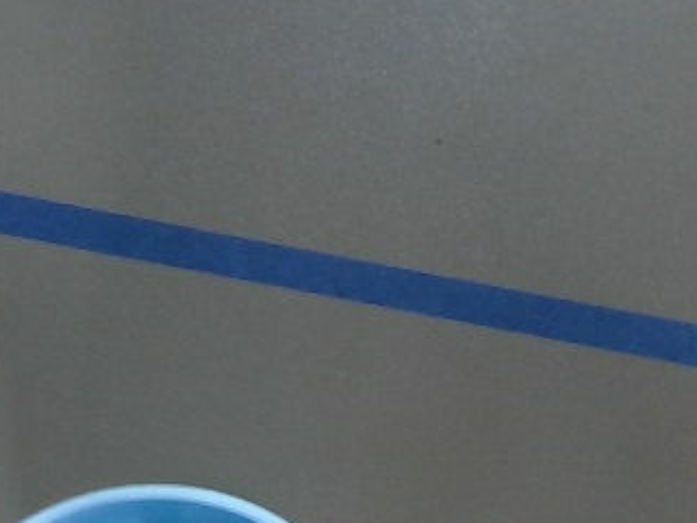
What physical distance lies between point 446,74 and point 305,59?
3.4 cm

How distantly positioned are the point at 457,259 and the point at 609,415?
51 mm

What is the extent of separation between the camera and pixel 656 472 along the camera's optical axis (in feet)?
0.787

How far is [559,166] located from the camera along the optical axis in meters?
0.245

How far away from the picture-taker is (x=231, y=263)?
236 mm

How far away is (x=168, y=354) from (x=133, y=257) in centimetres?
2.5

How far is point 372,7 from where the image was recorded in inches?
9.63

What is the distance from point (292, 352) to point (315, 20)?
0.264 feet

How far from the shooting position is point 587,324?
0.242 metres

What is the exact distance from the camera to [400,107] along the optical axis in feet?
0.797

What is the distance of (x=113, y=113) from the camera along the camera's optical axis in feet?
0.777

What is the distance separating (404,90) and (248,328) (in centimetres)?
6.9

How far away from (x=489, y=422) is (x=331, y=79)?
0.090m

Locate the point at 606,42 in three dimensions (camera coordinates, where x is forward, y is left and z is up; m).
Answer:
(0.248, -0.063, 0.053)

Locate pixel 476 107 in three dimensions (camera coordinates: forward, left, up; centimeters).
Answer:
(24.4, -3.1, 3.7)

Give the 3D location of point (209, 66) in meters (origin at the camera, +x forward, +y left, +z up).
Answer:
(0.240, 0.034, 0.047)

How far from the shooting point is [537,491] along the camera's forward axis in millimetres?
237

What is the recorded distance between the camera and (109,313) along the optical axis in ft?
0.763
